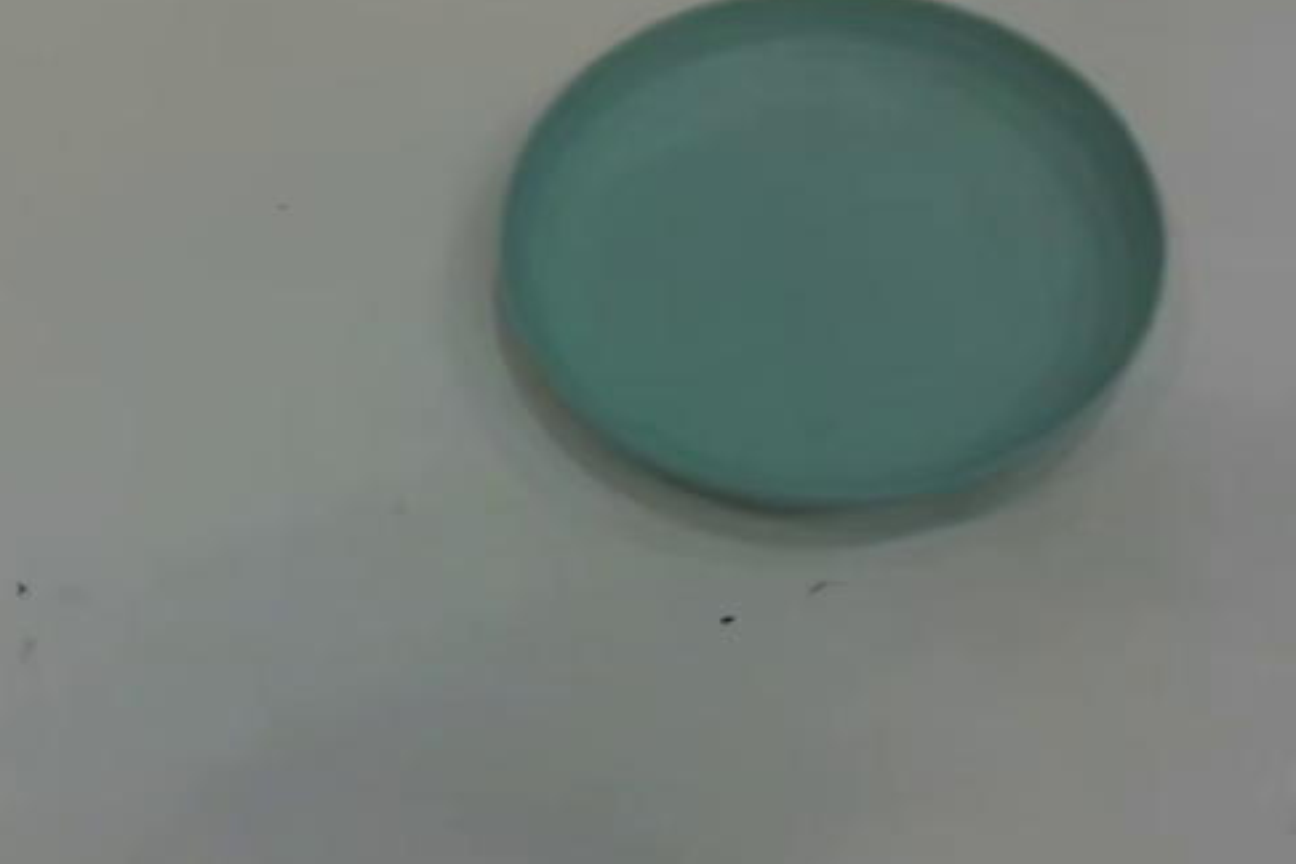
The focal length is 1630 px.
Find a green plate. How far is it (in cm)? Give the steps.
Pixel: (833, 246)
Endpoints: (502, 249), (1164, 249)
Apparent span = 1164 - 502 = 662 px
True span ~ 20.4 cm
Depth = focal length * true span / apparent span = 1630 * 20.4 / 662 = 50.2 cm
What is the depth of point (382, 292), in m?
0.538
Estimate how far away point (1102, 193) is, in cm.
52.3
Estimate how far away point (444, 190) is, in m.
0.554
